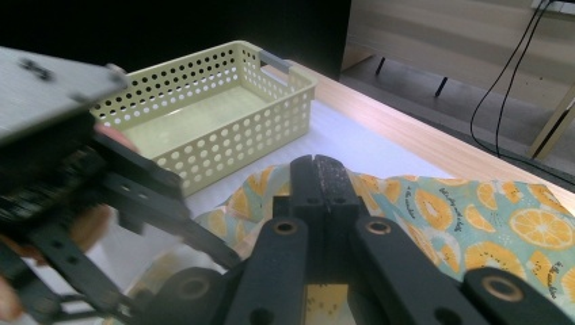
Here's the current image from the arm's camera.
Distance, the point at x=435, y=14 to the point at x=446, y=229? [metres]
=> 1.31 m
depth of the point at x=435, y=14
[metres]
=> 1.28 m
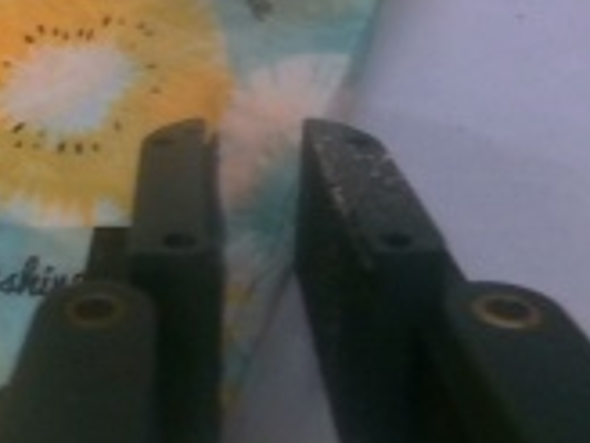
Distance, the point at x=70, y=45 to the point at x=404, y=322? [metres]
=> 0.05 m
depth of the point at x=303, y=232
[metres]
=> 0.09 m
